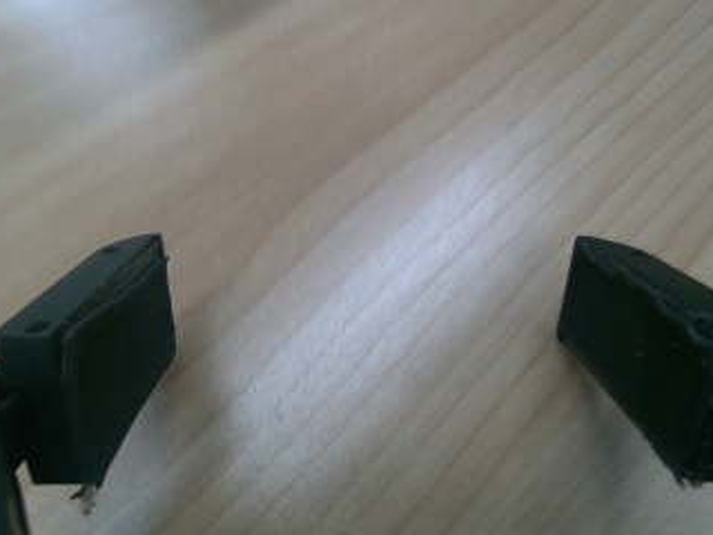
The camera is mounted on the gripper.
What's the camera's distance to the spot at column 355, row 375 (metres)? Roughly 0.105 metres.
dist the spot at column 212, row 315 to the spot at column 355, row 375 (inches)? Roughly 1.4 inches.
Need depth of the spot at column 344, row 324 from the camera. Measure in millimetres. Roughly 110 millimetres.
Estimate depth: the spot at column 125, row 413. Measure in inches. Roughly 3.0 inches.
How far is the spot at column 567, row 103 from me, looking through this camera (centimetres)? Roughly 13.8 centimetres.
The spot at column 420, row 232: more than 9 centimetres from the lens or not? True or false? True.
